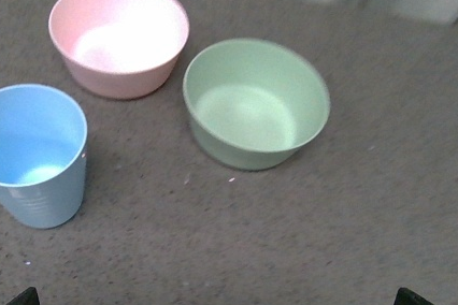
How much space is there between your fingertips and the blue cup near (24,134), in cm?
About 24.3 centimeters
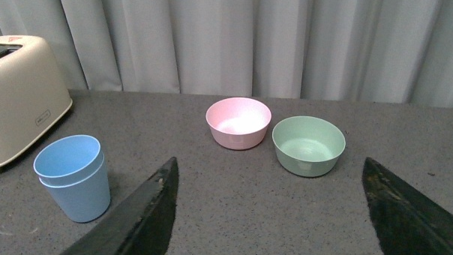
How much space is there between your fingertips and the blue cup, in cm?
About 39.8 centimeters
